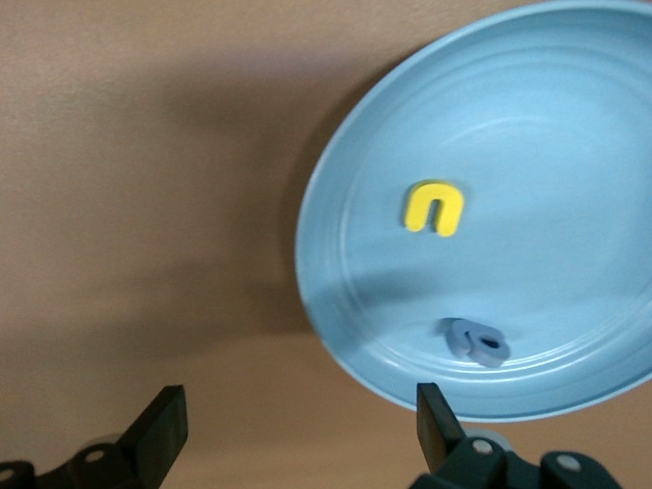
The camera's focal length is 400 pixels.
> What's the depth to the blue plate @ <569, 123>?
Roughly 16.4 centimetres
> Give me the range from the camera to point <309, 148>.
Roughly 17.7 centimetres
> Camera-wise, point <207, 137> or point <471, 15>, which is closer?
Point <471, 15>
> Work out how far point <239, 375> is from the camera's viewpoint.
Roughly 23.9 centimetres
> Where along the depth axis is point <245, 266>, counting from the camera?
Roughly 20.5 centimetres
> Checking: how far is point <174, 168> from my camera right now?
Roughly 18.3 centimetres
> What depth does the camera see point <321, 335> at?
Roughly 19.0 centimetres
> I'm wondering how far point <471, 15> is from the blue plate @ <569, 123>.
Roughly 6.1 centimetres
